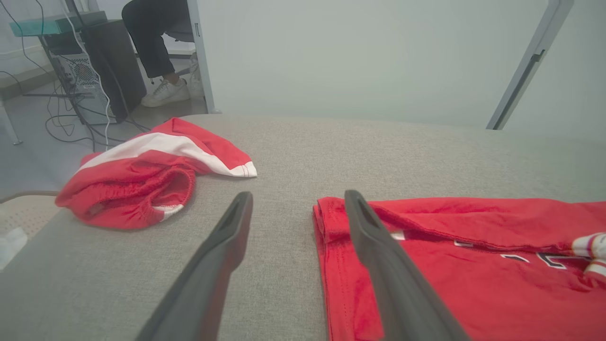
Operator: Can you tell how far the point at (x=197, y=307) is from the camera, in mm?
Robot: Estimated at 58mm.
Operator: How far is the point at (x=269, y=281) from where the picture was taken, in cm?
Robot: The camera is 21.5cm from the point at (x=269, y=281).
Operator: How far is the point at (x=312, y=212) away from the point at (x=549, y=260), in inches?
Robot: Looks like 10.0in.
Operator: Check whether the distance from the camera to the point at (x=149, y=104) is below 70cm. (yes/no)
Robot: No
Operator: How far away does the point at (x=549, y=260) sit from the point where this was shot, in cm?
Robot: It's 22.9cm away.
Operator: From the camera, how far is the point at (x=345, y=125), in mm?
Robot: Maybe 465mm.
